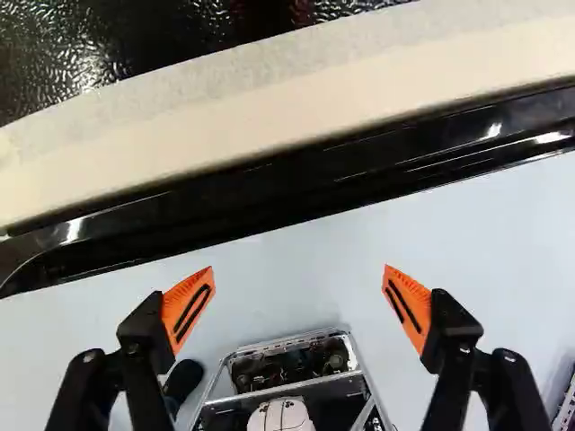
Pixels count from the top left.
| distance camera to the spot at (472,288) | 0.941 m. |
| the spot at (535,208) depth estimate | 0.904 m. |
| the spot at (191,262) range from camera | 0.923 m. |
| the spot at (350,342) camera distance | 0.839 m. |
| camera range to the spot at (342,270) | 0.929 m. |
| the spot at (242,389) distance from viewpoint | 0.843 m. |
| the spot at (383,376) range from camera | 0.973 m. |
